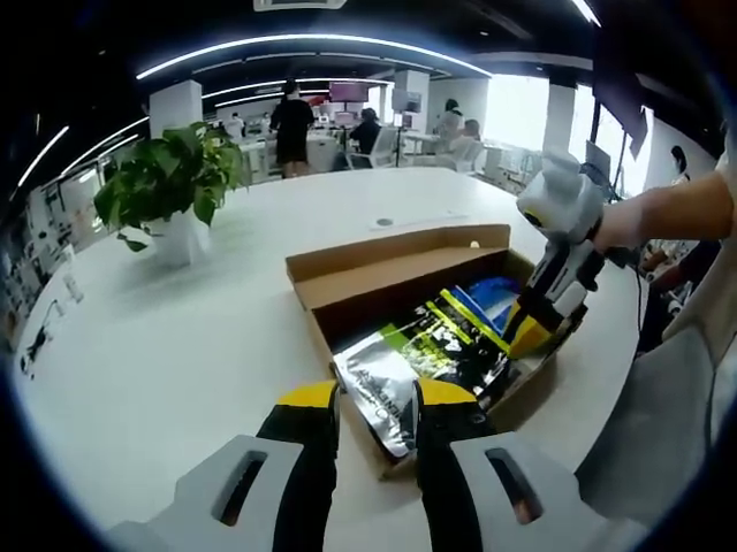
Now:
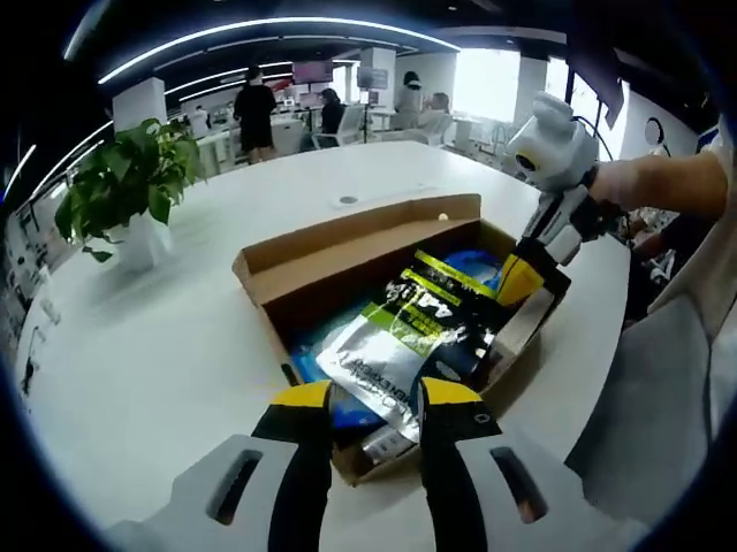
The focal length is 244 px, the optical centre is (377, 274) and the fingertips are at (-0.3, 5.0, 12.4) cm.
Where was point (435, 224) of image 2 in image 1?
[467, 251]
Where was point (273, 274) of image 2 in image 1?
[316, 284]
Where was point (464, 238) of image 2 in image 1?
[493, 266]
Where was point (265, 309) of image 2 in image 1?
[314, 314]
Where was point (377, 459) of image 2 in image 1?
[401, 453]
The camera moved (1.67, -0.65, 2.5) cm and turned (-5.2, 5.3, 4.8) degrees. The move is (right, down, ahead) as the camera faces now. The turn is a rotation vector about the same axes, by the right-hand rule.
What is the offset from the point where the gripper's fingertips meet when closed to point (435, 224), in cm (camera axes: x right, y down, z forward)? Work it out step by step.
Same point in image 1: (467, 251)
Lens distortion: small
With the camera's turn undone = (467, 251) rotated by (5.2, -5.3, -4.8) degrees = (440, 223)
Shift in x = 440 - 435 = 5 px, too small to triangulate
Depth ≈ 34.2 cm
Right of the camera ≈ 8.5 cm
Down from the camera ≈ -7.2 cm
Offset = (right, down, depth) - fingertips = (8.5, -7.2, 34.2) - (-0.3, 5.0, 12.4) = (8.8, -12.2, 21.8) cm
Would closing now pinch that exact spot? no
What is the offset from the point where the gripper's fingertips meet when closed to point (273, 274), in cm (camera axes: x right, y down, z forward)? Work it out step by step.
Same point in image 1: (316, 284)
Lens distortion: too large to triangulate
Depth ≈ 27.6 cm
Right of the camera ≈ -12.6 cm
Down from the camera ≈ 0.0 cm
Offset = (right, down, depth) - fingertips = (-12.6, 0.0, 27.6) - (-0.3, 5.0, 12.4) = (-12.3, -5.0, 15.2) cm
Would closing now pinch that exact spot? no
